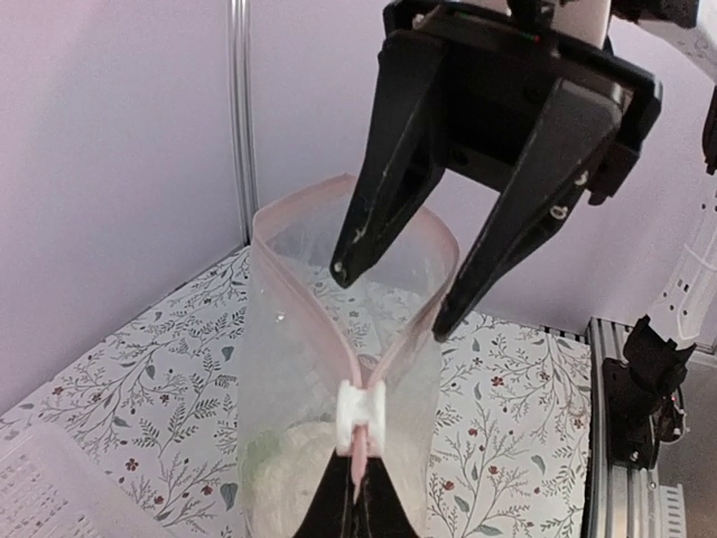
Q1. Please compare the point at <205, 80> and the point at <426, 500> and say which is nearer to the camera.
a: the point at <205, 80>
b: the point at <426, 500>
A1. b

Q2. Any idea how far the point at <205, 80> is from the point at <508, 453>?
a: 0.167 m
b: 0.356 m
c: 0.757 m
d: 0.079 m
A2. c

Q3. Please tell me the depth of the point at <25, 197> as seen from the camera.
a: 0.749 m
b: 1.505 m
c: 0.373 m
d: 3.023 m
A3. c

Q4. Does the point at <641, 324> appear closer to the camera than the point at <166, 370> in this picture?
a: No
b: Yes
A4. b

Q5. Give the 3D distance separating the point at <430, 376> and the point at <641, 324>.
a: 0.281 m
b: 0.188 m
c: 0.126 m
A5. a

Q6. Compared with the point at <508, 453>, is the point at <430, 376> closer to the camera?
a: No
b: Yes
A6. a

